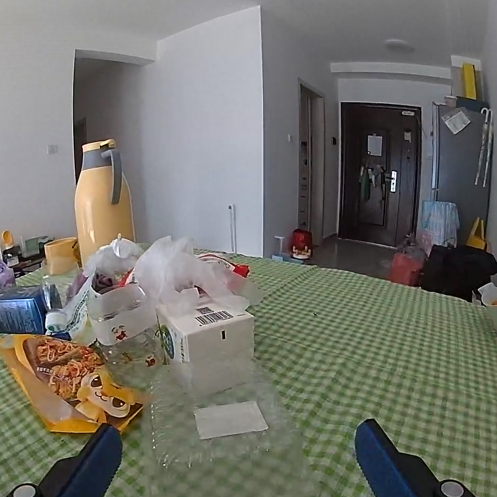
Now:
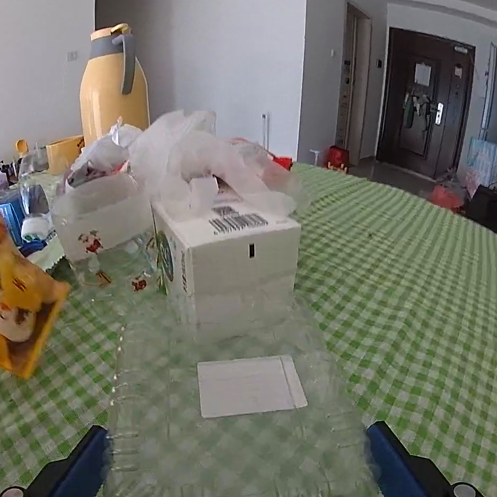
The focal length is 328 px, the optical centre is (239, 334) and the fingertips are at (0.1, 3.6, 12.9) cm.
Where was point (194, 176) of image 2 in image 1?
[183, 287]
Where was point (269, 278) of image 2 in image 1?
[236, 353]
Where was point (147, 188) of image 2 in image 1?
[151, 295]
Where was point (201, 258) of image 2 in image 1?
[193, 341]
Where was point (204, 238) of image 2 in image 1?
[193, 328]
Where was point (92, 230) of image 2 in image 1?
[120, 325]
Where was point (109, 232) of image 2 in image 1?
[131, 326]
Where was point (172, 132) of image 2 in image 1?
[165, 254]
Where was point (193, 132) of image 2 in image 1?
[179, 254]
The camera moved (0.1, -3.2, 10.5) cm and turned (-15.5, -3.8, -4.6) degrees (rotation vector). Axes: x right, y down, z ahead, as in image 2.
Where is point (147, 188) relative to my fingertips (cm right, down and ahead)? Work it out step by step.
In image 1: (151, 295)
Lens distortion: too large to triangulate
Estimated depth: about 19.5 cm
Right of the camera: about -6.1 cm
Down from the camera: about -9.6 cm
From the fingertips = (right, down, depth) - fingertips = (-6.1, -9.6, 19.5) - (0.1, 3.6, 12.9) = (-6.2, -13.2, 6.6) cm
Between the fingers? no
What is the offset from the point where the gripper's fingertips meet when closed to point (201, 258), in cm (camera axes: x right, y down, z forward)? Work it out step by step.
In image 1: (193, 341)
Lens distortion: small
Corrected for the turn = (193, 341) rotated by (15.5, 3.8, 4.6) degrees = (217, 248)
Parallax in x = 217 - 201 = 16 px
Pixels from centre = 217 - 239 = -22 px
Depth = (focal length * move right - pixels from centre * move ahead) / parallax = (328 * 0.1 - (-22) * 10.5) / 16 = (32.8 - (-231)) / 16 = 263.8 / 16 = 16.5 cm
Right of the camera = (x - centre x) * depth / focal length = (201 - 239) * 16.5 / 328 = -1.9 cm
Down from the camera = (y - centre y) * depth / focal length = (258 - 334) * 16.5 / 328 = -3.8 cm
From the fingertips = (right, down, depth) - fingertips = (-1.9, -3.8, 16.5) - (0.1, 3.6, 12.9) = (-2.0, -7.4, 3.6) cm
Between the fingers? no
